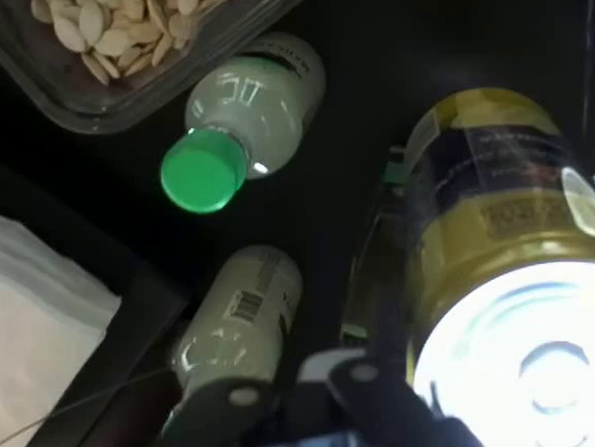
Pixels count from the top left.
Between the surface at <165, 5> and the surface at <162, 3>, how far is it?
Answer:
About 0.2 cm
Check whether the distance from the camera to the surface at <165, 5> is below 47 cm.
Answer:
Yes
how far is it the surface at <347, 426> to the surface at <390, 390>
Answer:
About 0.9 cm
When you look at this photo, can you tell me which of the two, the surface at <347, 426> or the surface at <337, 177>, is positioned farther away from the camera that took it?
Answer:
The surface at <337, 177>
Compare the surface at <390, 390> with the surface at <537, 64>: which one is closer to the camera?
Answer:
The surface at <390, 390>
So is the surface at <302, 184> further from the camera than 70 cm, would you say?
Answer:
No
Report the depth value at the surface at <162, 3>.
Answer:
About 36.8 cm
